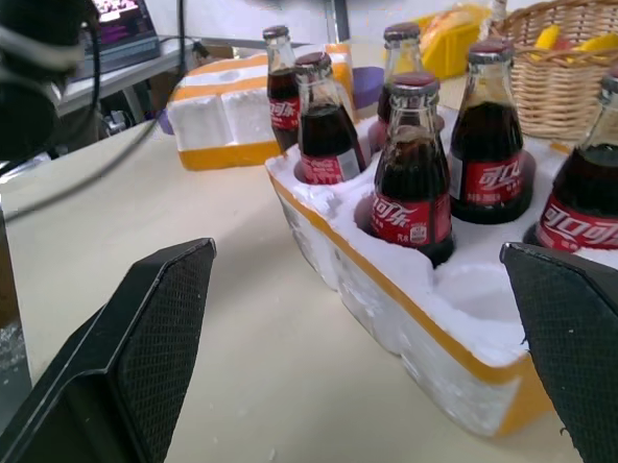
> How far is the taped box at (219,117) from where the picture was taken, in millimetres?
518
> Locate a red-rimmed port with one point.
No red-rimmed port visible
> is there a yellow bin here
Yes
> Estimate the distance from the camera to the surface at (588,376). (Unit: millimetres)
71
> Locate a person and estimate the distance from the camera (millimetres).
Not in the image
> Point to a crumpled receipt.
Not in frame
